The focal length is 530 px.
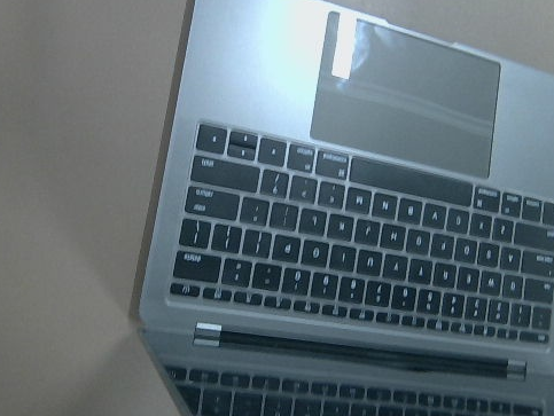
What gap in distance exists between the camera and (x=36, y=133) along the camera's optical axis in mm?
290

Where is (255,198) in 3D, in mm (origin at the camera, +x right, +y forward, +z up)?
(-13, 321, 6)

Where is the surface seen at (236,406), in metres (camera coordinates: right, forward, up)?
(-0.016, 0.219, -0.081)

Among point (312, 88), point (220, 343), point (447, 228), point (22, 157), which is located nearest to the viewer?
point (22, 157)

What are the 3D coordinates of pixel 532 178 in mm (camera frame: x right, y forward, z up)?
(185, 391, 22)

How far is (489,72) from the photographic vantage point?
381 mm

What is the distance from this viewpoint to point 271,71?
12.88 inches

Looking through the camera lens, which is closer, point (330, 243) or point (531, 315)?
point (330, 243)

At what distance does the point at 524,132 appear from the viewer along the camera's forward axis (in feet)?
1.279

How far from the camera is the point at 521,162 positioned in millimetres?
388

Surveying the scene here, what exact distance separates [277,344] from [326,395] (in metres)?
0.074

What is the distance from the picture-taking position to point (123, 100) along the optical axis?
1.004 feet

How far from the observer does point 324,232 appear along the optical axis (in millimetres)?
334

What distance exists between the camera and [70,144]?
29.6cm

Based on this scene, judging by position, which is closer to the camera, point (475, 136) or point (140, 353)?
point (140, 353)

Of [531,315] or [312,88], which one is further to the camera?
[531,315]

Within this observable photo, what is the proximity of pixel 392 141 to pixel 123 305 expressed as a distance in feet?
0.650

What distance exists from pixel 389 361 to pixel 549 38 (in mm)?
275

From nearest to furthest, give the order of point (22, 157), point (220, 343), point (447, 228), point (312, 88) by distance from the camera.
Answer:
1. point (22, 157)
2. point (220, 343)
3. point (312, 88)
4. point (447, 228)

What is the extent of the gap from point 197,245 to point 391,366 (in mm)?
144

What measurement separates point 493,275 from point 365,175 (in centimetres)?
11.9

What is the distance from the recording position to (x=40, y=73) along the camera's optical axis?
0.957ft

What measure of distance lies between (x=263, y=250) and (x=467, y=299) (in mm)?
149
